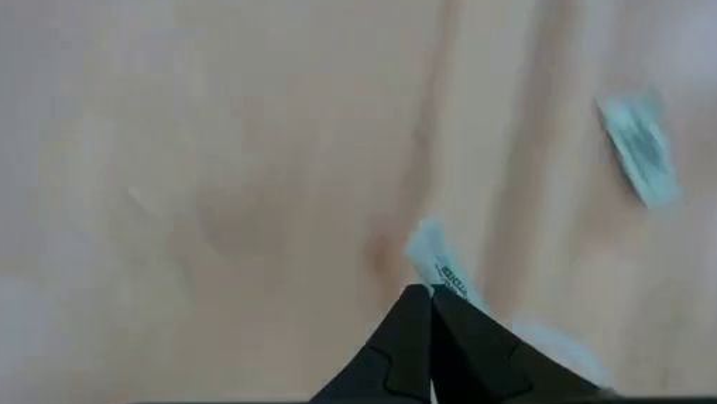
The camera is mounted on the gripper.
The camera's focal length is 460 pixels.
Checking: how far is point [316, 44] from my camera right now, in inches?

8.0 inches.

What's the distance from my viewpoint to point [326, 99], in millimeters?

203 millimeters.

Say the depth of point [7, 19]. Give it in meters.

0.177 meters.

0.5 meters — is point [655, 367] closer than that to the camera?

Yes.

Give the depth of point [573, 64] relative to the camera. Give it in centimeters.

23.2 centimeters.

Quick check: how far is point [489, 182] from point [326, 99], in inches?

3.4 inches.

